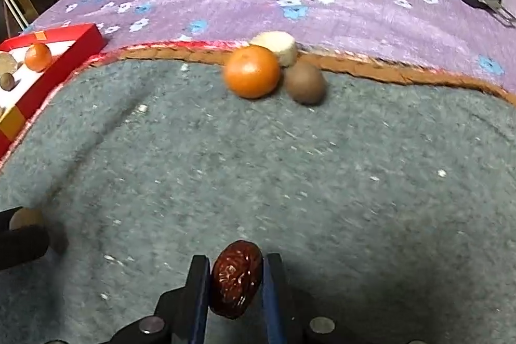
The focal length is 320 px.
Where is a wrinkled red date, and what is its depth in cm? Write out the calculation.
Pixel: (238, 268)
Endpoints: (226, 317), (245, 241)
Size in pixels = √((245 − 226)² + (317 − 241)²) = 78 px
Physical size ≈ 2.9 cm
Distance from the camera = focal length × physical size / size in pixels = 320 × 2.9 / 78 = 11.9 cm
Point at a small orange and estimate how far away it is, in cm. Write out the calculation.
Pixel: (252, 68)
Endpoints: (227, 59), (277, 84)
Size in pixels = √((277 − 227)² + (84 − 59)²) = 56 px
Physical size ≈ 3.3 cm
Distance from the camera = focal length × physical size / size in pixels = 320 × 3.3 / 56 = 18.9 cm
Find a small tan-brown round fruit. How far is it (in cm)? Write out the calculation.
Pixel: (304, 82)
Endpoints: (283, 78), (326, 88)
Size in pixels = √((326 − 283)² + (88 − 78)²) = 44 px
Physical size ≈ 2.5 cm
Distance from the camera = focal length × physical size / size in pixels = 320 × 2.5 / 44 = 18.2 cm
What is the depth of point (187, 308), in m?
0.086
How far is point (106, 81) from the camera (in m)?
0.243
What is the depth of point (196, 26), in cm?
27.3
